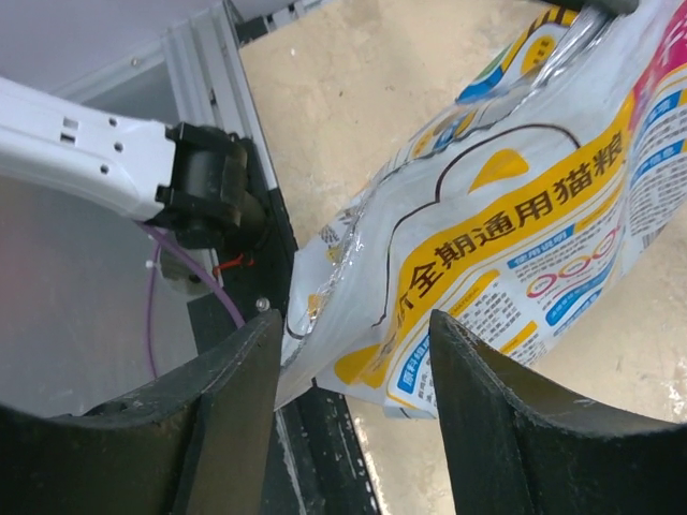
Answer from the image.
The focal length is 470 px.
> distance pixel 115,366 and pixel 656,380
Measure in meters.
~0.503 meters
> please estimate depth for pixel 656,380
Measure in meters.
~0.353 meters
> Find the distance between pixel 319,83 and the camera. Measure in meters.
~0.512 meters
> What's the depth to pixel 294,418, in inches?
~16.7 inches
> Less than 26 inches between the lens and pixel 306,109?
yes
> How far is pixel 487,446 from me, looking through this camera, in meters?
~0.081 meters
